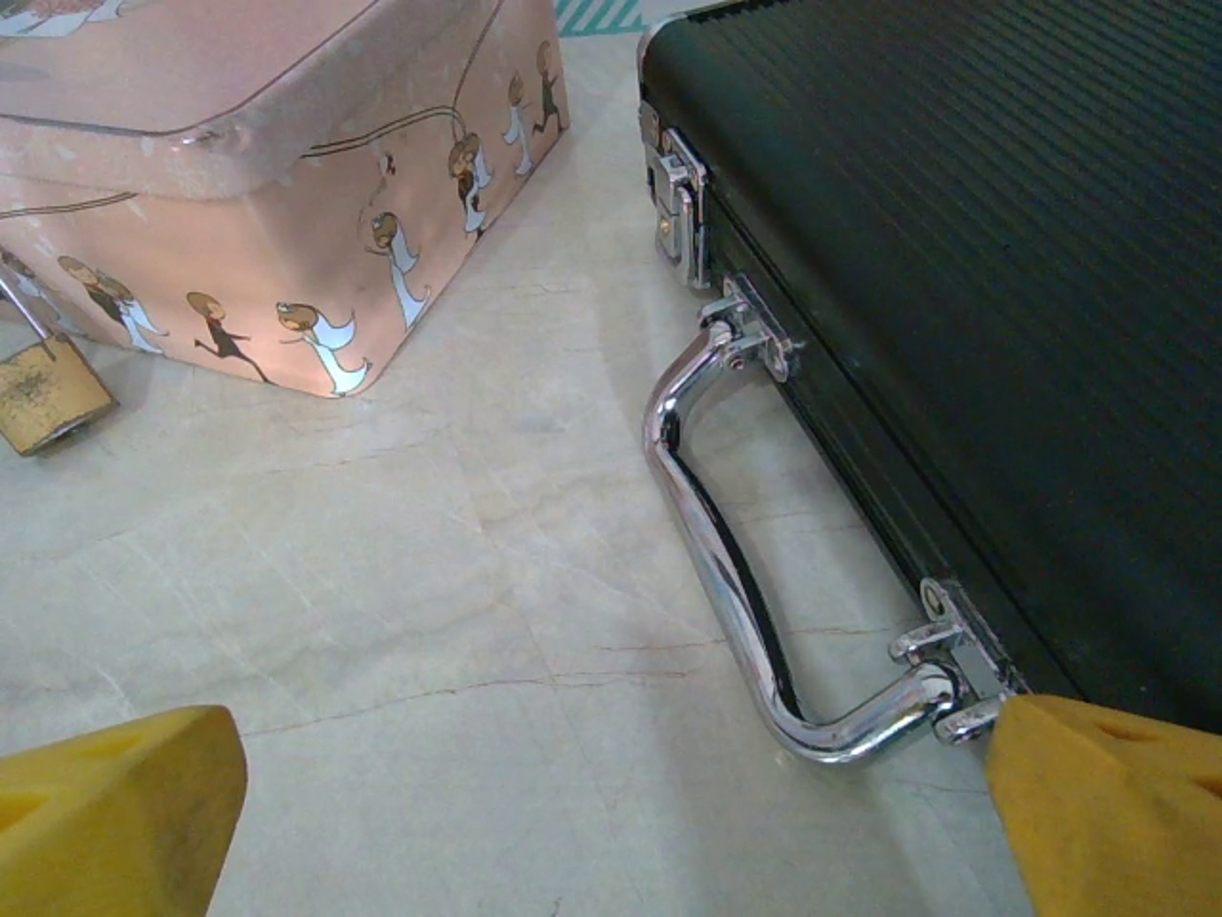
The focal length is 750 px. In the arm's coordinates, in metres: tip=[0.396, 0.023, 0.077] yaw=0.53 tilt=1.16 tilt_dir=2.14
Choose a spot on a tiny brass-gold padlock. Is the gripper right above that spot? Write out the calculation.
Tiny brass-gold padlock: at (42, 392)
Where the gripper would land: (644, 863)
Error right in the picture ≈ -0.172 m
Error up in the picture ≈ 0.125 m
Picture right, in the arm's axes = (cos(yaw), sin(yaw)) = (cos(0.53), sin(0.53)) = (0.863, 0.506)
Picture up, in the arm's axes = (-sin(yaw), cos(yaw)) = (-0.506, 0.863)
Move = error right × picture right + error up × picture up = -0.172 × (0.863, 0.506) + 0.125 × (-0.506, 0.863) = (-0.212, 0.021) m
New position = tip + move = (0.396, 0.023) + (-0.212, 0.021) = (0.184, 0.044) m
Length of the move = √((-0.212)² + 0.021²) = 0.213 m
Lined up (within 0.02 m)? 0.213 ≥ 0.02, so no
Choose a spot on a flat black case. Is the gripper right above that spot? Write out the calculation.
Flat black case: at (993, 287)
Where the gripper would land: (644, 863)
Error right in the picture ≈ 0.068 m
Error up in the picture ≈ 0.073 m
Picture right, in the arm's axes = (cos(yaw), sin(yaw)) = (cos(0.53), sin(0.53)) = (0.863, 0.506)
Picture up, in the arm's axes = (-sin(yaw), cos(yaw)) = (-0.506, 0.863)
Move = error right × picture right + error up × picture up = 0.068 × (0.863, 0.506) + 0.073 × (-0.506, 0.863) = (0.022, 0.097) m
New position = tip + move = (0.396, 0.023) + (0.022, 0.097) = (0.418, 0.120) m
Length of the move = √(0.022² + 0.097²) = 0.099 m
Lined up (within 0.02 m)? 0.099 ≥ 0.02, so no
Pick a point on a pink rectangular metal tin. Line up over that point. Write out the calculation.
Pink rectangular metal tin: at (287, 172)
Where the gripper would land: (644, 863)
Error right in the picture ≈ -0.076 m
Error up in the picture ≈ 0.137 m
Picture right, in the arm's axes = (cos(yaw), sin(yaw)) = (cos(0.53), sin(0.53)) = (0.863, 0.506)
Picture up, in the arm's axes = (-sin(yaw), cos(yaw)) = (-0.506, 0.863)
Move = error right × picture right + error up × picture up = -0.076 × (0.863, 0.506) + 0.137 × (-0.506, 0.863) = (-0.135, 0.080) m
New position = tip + move = (0.396, 0.023) + (-0.135, 0.080) = (0.261, 0.103) m
Length of the move = √((-0.135)² + 0.080²) = 0.157 m
Lined up to begin with (within 0.02 m)? 0.157 ≥ 0.02, so no
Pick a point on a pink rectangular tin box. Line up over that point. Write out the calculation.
Pink rectangular tin box: at (249, 172)
Where the gripper would land: (644, 863)
Error right in the picture ≈ -0.080 m
Error up in the picture ≈ 0.128 m
Picture right, in the arm's axes = (cos(yaw), sin(yaw)) = (cos(0.53), sin(0.53)) = (0.863, 0.506)
Picture up, in the arm's axes = (-sin(yaw), cos(yaw)) = (-0.506, 0.863)
Move = error right × picture right + error up × picture up = -0.080 × (0.863, 0.506) + 0.128 × (-0.506, 0.863) = (-0.134, 0.070) m
New position = tip + move = (0.396, 0.023) + (-0.134, 0.070) = (0.262, 0.093) m
Length of the move = √((-0.134)² + 0.070²) = 0.151 m
Lined up to begin with (within 0.02 m)? 0.151 ≥ 0.02, so no
